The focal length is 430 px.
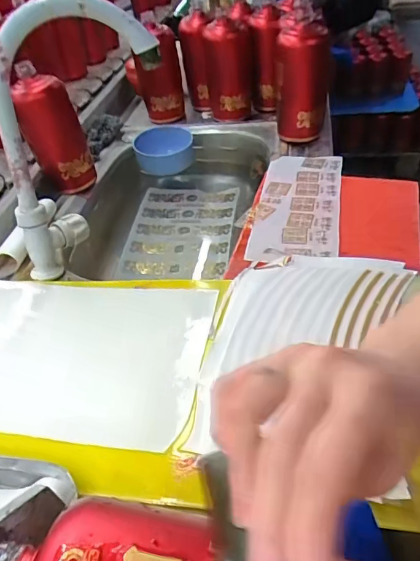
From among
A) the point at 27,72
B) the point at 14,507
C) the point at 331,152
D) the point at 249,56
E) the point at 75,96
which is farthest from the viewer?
the point at 75,96

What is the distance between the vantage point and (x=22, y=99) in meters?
0.621

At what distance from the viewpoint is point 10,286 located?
1.800 ft

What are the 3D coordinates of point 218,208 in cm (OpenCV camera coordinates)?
(1.6, -12.9, 77.2)

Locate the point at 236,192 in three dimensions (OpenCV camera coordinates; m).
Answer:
(0.049, -0.161, 0.791)

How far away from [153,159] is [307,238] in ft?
1.213

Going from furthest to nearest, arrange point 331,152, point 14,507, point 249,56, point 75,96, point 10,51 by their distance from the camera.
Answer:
point 75,96 → point 249,56 → point 331,152 → point 10,51 → point 14,507

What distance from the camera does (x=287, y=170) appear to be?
0.670m

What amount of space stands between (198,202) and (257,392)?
2.081ft

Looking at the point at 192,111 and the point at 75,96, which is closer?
the point at 192,111

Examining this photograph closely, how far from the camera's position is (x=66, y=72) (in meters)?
1.079

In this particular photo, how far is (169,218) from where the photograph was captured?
2.563 ft

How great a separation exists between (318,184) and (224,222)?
0.577 ft

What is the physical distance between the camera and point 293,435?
0.172m

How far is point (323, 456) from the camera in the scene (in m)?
0.160

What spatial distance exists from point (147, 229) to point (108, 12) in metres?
0.377

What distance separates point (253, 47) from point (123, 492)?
0.779m

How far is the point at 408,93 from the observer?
79.85 inches

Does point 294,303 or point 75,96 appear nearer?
point 294,303

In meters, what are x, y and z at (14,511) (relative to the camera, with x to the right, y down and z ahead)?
(-0.107, 0.126, 0.235)

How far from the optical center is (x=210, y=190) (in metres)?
0.822

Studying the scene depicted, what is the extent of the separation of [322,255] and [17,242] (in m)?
0.379

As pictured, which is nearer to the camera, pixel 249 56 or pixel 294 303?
pixel 294 303
